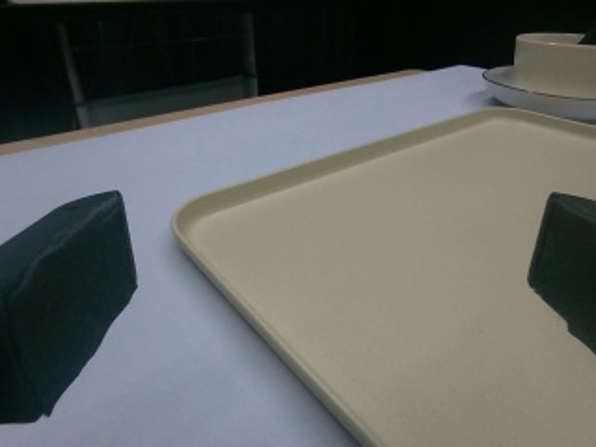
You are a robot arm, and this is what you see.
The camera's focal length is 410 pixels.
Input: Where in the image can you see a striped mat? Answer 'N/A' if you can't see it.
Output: N/A
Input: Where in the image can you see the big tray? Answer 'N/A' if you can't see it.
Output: 470,280
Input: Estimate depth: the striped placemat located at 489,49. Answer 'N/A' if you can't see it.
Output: N/A
